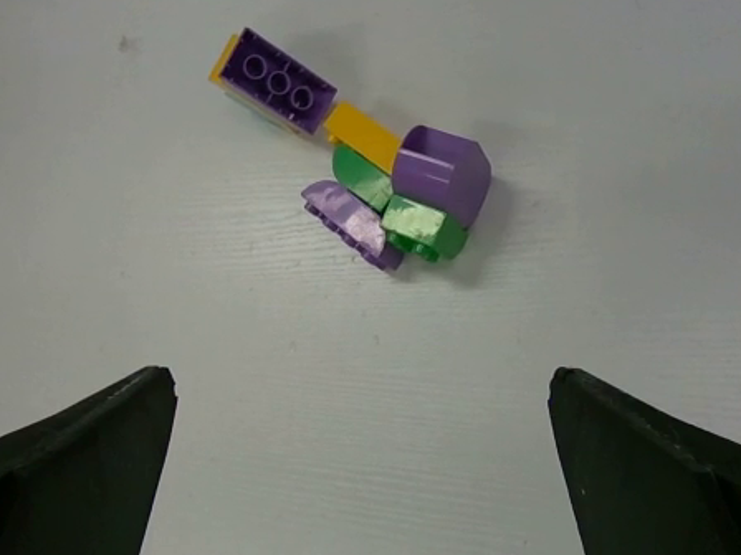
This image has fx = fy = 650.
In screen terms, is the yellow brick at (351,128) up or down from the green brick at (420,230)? up
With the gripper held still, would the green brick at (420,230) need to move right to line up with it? no
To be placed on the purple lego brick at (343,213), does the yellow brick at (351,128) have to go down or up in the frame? down
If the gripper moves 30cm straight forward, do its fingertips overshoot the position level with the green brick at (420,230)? yes
